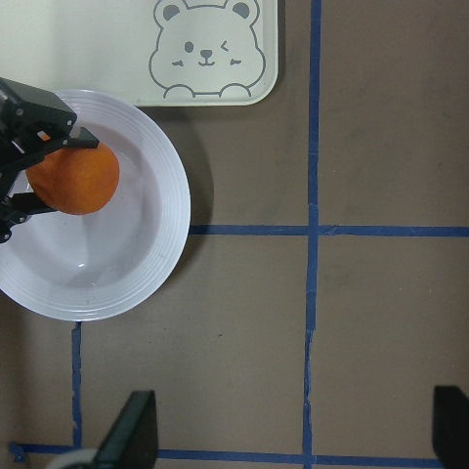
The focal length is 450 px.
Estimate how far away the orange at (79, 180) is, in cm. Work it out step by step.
True size ≈ 7.1 cm
Endpoints: (32, 188), (118, 174)
Apparent size = sqrt((118 - 32)^2 + (188 - 174)^2) = 87 px
Distance = focal length * true size / apparent size = 450 * 7.1 / 87 = 36.7 cm
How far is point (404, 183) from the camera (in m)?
0.45
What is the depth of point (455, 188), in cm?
44.9
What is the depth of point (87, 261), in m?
0.46
